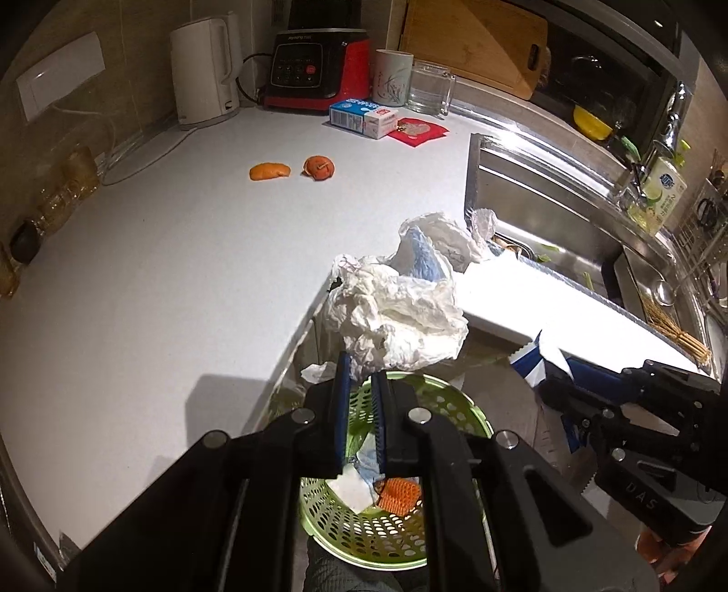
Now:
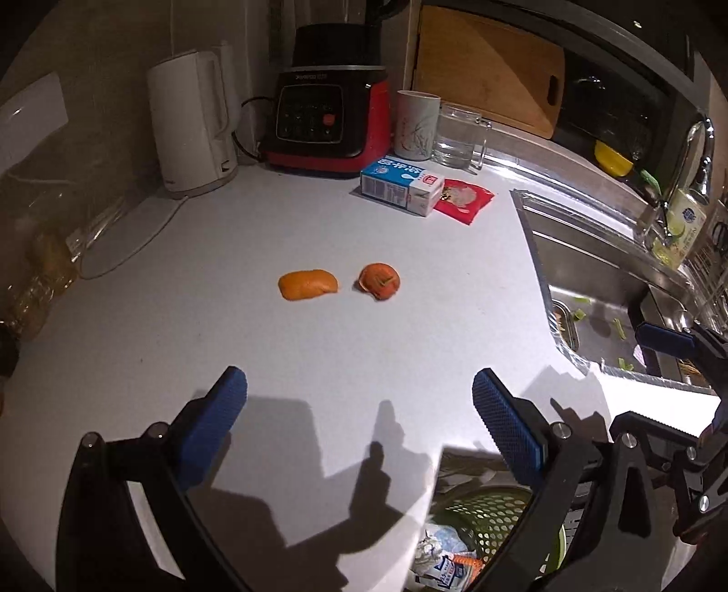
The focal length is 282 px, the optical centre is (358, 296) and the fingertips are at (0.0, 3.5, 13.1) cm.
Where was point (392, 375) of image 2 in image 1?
[308, 220]
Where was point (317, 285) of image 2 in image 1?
[275, 171]
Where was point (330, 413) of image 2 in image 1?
[258, 239]
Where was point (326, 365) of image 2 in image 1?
[265, 214]
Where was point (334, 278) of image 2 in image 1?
[289, 168]
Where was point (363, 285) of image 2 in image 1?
[307, 171]
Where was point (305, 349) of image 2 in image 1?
[255, 205]
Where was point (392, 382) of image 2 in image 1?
[307, 223]
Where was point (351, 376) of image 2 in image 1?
[280, 219]
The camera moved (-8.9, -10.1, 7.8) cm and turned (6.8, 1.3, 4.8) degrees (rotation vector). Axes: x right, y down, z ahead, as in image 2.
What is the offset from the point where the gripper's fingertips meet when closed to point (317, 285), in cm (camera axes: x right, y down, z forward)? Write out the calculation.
Same point in image 1: (275, 171)
Lens distortion: too large to triangulate
Estimated depth ≈ 26.1 cm
Right of the camera = (x − centre x) × depth / focal length = (317 − 358) × 26.1 / 282 = -3.8 cm
Down from the camera = (y − centre y) × depth / focal length = (285 − 296) × 26.1 / 282 = -1.0 cm
Offset = (right, down, depth) − fingertips = (-3.8, -1.0, 26.1) − (0.0, 3.5, 13.1) = (-3.8, -4.5, 13.0) cm
Between the fingers? no
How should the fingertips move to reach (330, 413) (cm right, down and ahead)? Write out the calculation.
Same point in image 1: (258, 239)
Lens distortion: too large to triangulate
Estimated depth ≈ 18.7 cm
Right of the camera ≈ -2.0 cm
Down from the camera ≈ 8.3 cm
Offset = (right, down, depth) − fingertips = (-2.0, 8.3, 18.7) − (0.0, 3.5, 13.1) = (-2.0, 4.8, 5.6) cm
Between the fingers? no
